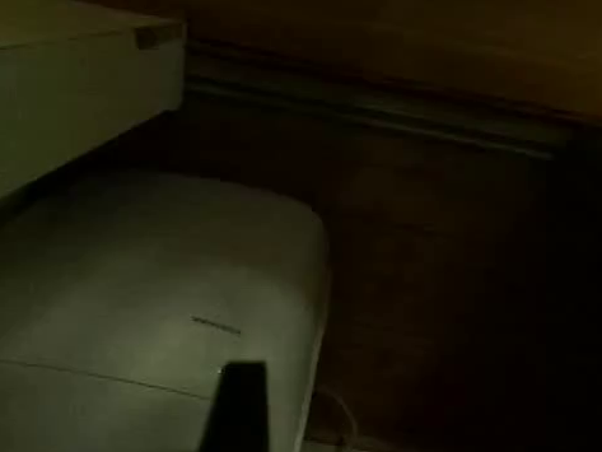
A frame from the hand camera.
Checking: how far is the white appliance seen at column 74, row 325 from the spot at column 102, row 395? 80 millimetres
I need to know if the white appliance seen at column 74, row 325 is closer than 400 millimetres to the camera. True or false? false
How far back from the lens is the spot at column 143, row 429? 846 millimetres
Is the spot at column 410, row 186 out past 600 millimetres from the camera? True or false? true
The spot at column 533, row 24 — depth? 1483 millimetres
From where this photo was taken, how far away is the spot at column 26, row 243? 1061 millimetres
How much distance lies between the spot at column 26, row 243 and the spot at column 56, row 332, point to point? 209 millimetres
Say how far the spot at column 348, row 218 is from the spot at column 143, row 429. 746 millimetres
